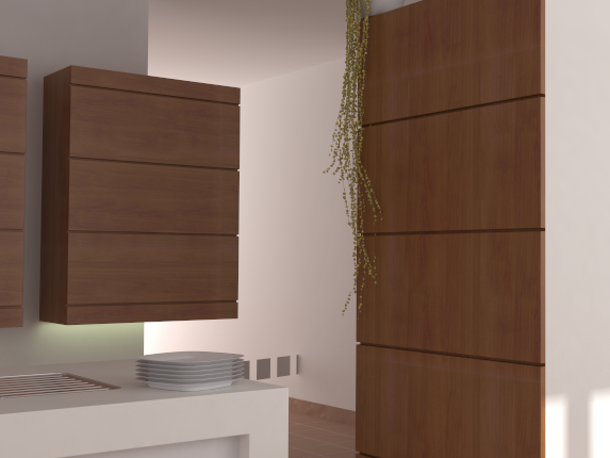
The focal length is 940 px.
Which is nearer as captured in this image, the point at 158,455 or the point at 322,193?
the point at 158,455

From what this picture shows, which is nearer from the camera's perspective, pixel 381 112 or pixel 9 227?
pixel 381 112

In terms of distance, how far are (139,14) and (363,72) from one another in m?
2.04

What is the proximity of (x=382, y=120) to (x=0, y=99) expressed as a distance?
1.85 meters

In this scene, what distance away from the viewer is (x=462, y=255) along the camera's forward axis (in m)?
3.03

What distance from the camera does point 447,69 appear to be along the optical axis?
10.2ft

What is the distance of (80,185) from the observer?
4.47 m

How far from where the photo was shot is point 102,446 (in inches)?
79.4

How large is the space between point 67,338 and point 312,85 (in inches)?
112

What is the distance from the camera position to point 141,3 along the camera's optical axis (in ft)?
16.6

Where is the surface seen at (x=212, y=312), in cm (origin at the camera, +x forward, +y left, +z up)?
(484, 47, -42)

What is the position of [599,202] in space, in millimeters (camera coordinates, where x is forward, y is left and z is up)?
(2912, -926, 82)

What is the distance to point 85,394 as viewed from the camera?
217cm

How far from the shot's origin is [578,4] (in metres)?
2.87

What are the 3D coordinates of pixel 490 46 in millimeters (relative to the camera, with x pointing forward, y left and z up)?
(2947, -585, 577)

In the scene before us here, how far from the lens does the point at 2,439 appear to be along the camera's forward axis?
6.25 feet

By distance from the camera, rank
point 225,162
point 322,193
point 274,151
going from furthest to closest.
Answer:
1. point 274,151
2. point 322,193
3. point 225,162

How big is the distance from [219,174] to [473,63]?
2123mm

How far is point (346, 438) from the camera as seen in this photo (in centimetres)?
586

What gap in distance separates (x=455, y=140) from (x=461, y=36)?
34 cm

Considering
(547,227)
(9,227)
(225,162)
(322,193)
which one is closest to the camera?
(547,227)

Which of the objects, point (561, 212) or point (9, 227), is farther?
point (9, 227)

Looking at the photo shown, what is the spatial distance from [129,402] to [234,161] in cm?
296
